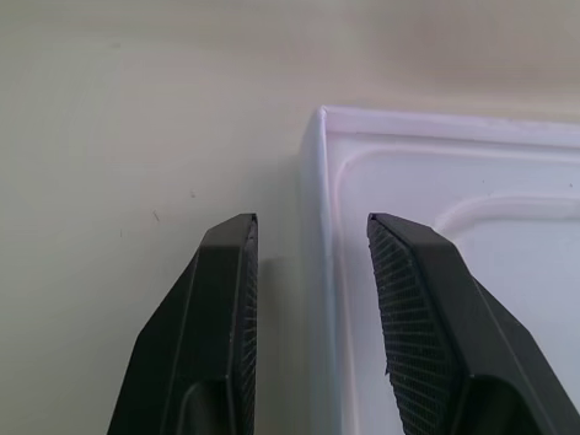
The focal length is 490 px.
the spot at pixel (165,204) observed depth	12.4 cm.
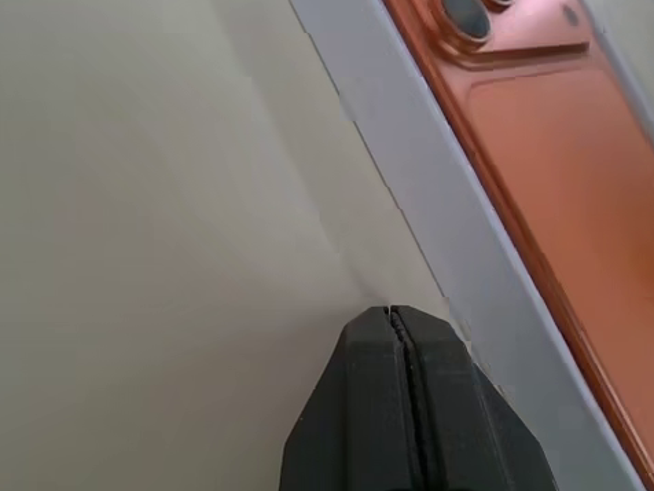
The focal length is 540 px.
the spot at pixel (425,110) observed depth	10.7 cm.
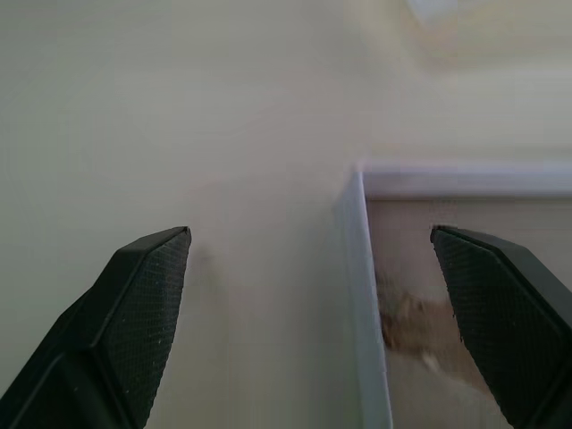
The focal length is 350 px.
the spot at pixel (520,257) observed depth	7.1 cm.
